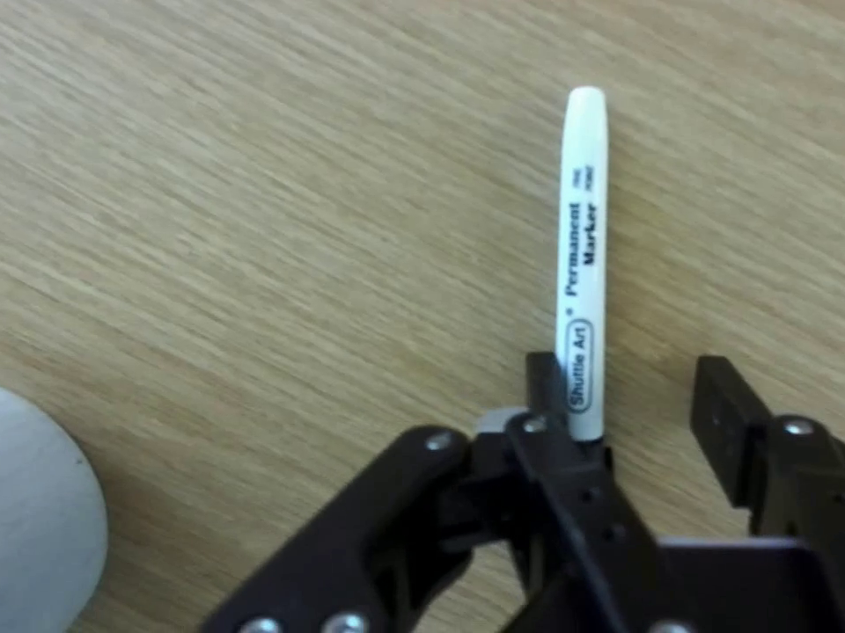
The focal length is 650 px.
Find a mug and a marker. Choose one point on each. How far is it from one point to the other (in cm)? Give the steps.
Mug: pixel (23, 510), depth ≈ 14.8 cm
Marker: pixel (584, 246), depth ≈ 15.2 cm
Gap across the image ≈ 14.3 cm
Depth gap = 15.2 - 14.8 = 0.4 cm
Distance = √(gap across the image² + depth gap²) = √(14.3² + 0.4²) = 14.3 cm
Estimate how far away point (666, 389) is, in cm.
16.7
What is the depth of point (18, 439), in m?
0.16
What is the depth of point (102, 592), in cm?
18.0
